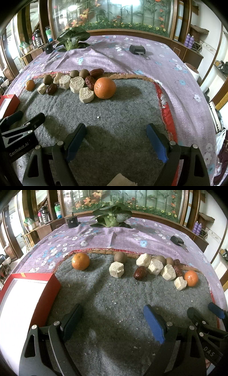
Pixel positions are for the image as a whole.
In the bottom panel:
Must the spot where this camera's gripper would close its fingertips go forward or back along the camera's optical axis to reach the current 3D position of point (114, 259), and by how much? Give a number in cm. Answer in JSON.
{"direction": "forward", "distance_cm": 3.8}

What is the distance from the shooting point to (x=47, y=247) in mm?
251

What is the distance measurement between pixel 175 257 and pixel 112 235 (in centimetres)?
20.0

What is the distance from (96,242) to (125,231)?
12.1 cm

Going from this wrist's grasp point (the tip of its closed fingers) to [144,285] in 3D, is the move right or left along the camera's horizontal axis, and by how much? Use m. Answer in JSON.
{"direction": "right", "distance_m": 0.053}

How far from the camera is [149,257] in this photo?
0.481 ft

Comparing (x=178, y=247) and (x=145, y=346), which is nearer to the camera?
(x=145, y=346)

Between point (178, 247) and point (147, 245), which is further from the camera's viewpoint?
point (178, 247)

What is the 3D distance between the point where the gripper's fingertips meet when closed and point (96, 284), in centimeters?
4.2

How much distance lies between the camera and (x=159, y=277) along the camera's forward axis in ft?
0.492

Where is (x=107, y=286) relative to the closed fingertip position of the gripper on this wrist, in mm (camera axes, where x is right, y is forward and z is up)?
(-8, 7, 30)

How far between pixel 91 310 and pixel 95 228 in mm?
347

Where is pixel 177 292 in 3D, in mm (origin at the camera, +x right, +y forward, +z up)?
(120, 129, -17)

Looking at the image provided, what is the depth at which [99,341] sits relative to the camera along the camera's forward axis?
0.088m

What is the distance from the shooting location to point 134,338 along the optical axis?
0.091 metres

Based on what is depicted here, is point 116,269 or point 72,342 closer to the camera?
point 72,342

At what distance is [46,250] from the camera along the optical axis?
23.6 centimetres

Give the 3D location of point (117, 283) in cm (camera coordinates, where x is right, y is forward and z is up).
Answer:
(0.8, 14.1, -0.1)

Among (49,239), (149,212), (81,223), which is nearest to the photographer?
(49,239)

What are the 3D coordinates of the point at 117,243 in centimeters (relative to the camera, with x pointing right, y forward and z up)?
(1.3, 22.4, 10.9)

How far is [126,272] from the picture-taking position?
0.509 ft

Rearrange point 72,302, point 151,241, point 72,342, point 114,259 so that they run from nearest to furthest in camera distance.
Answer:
point 72,342
point 72,302
point 114,259
point 151,241

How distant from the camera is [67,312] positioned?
108 millimetres

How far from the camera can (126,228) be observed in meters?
0.273

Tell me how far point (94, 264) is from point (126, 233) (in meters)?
0.189

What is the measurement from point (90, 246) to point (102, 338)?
0.214m

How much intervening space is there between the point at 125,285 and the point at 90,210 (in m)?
1.325
